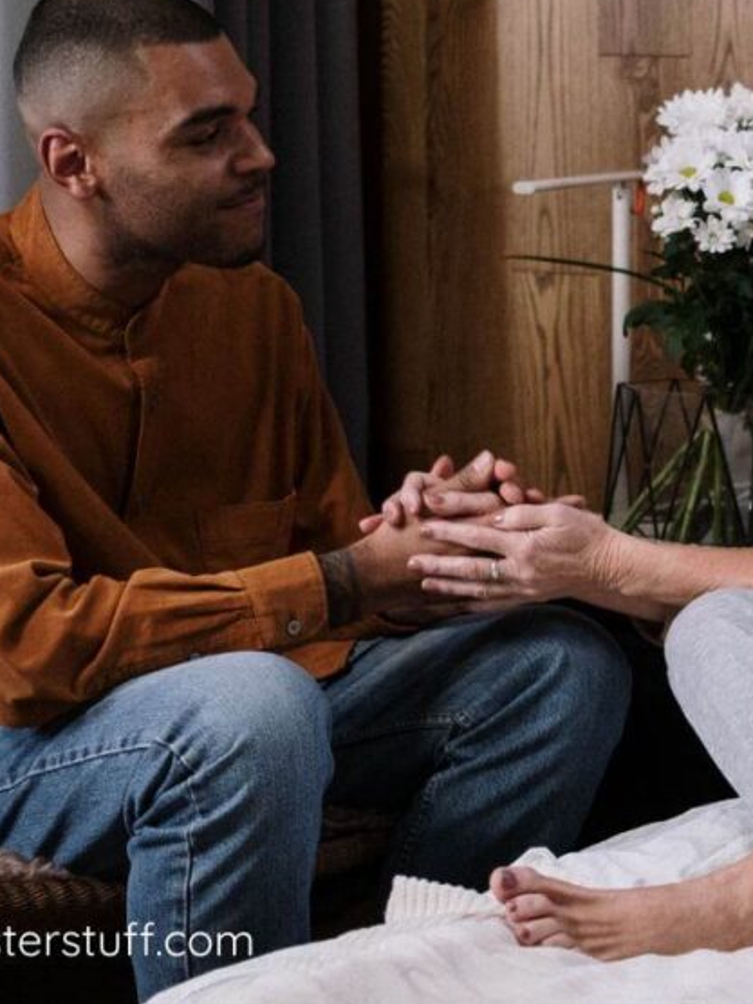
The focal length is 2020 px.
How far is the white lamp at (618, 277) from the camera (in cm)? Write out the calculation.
Edge pixels: (523, 178), (627, 382)
True size ≈ 29.0 cm
Size in pixels = sqrt((627 - 523)^2 + (382 - 178)^2) = 229 px
Depth = focal length * true size / size in pixels = 2020 * 29.0 / 229 = 255.8 cm
